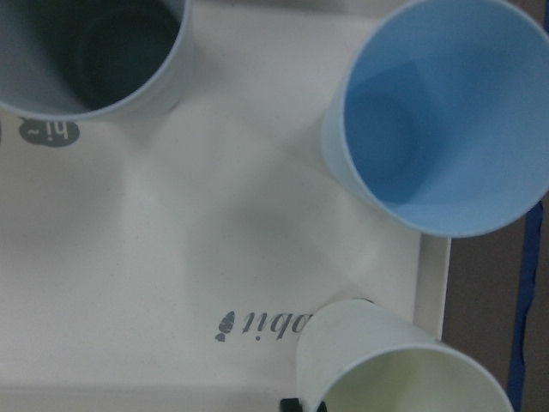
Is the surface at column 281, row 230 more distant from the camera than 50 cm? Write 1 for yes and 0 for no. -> 0
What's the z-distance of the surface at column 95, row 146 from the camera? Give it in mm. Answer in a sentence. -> From where the picture was taken, the surface at column 95, row 146 is about 197 mm away.
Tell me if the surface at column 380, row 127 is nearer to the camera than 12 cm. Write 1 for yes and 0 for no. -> 0
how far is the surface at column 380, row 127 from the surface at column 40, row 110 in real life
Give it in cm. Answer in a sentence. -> The distance separating the surface at column 40, row 110 and the surface at column 380, row 127 is roughly 15.0 cm.
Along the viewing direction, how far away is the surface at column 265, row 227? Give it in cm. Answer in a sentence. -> The surface at column 265, row 227 appears at a camera distance of 20.6 cm.
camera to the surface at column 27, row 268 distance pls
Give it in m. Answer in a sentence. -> Relative to the camera, the surface at column 27, row 268 sits at a depth of 0.199 m.
